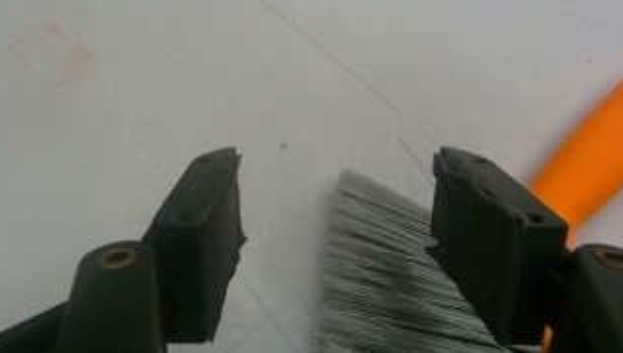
Length of the straight line joining the point at (300, 352) and the point at (105, 60), in centimeters? Format: JSON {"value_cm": 16.2}
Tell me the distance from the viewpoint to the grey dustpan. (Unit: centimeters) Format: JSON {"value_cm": null}
From where the camera is, is the point at (535, 42) the more distant one compared to the point at (4, 251)? Format: JSON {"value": true}
Compute the depth of the grey bristles at (395, 306) in camera coordinates. (Unit: centimeters) Format: JSON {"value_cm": 14.6}
The orange handle is how far from the camera, in centimeters? Format: JSON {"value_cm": 15.7}
